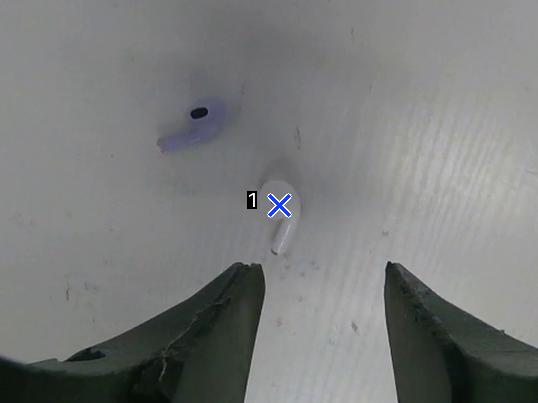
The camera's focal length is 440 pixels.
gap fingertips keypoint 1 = 1.8 in
